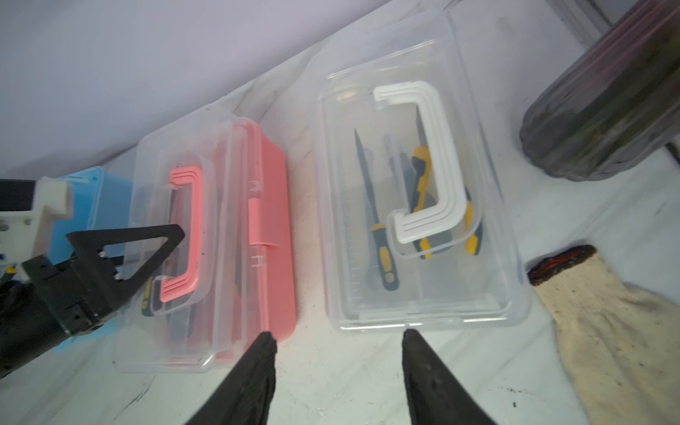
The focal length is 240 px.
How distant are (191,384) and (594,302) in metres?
0.499

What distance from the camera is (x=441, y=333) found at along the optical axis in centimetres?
26.8

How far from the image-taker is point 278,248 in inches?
11.75

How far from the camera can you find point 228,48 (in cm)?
41.3

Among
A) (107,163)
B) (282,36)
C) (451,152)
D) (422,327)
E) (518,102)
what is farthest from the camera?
(107,163)

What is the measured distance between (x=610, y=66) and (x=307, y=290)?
0.348 meters

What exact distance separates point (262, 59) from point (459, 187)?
0.429m

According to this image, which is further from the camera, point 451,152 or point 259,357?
point 451,152

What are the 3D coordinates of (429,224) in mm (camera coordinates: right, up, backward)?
(69, -10, -176)

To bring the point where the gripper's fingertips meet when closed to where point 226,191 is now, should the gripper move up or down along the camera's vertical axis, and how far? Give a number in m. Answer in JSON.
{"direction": "up", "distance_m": 0.068}

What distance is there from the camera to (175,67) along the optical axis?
41.3cm

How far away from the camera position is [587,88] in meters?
0.195

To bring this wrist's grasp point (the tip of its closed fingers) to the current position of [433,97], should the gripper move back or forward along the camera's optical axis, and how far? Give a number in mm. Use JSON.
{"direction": "forward", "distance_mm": 99}

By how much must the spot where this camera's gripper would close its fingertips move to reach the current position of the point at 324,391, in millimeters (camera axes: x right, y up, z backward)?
(-15, -156, -195)

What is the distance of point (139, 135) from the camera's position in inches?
19.84

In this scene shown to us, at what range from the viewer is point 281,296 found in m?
0.287

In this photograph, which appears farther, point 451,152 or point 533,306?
point 533,306

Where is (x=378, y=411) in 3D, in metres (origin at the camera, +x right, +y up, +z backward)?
(0.048, -0.212, -0.269)

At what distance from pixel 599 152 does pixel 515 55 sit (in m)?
0.178

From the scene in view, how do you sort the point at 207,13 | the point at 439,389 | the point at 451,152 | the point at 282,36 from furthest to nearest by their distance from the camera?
the point at 282,36, the point at 207,13, the point at 451,152, the point at 439,389

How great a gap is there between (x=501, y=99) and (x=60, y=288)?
1.615ft

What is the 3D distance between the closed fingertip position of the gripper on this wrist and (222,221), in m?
0.197

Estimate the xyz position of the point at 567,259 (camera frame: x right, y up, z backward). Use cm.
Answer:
(23.9, -4.8, -24.5)

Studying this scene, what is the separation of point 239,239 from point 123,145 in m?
0.477

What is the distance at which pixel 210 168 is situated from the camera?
26.8cm

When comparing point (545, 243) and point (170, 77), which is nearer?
point (545, 243)

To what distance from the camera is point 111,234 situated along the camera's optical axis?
0.714 ft
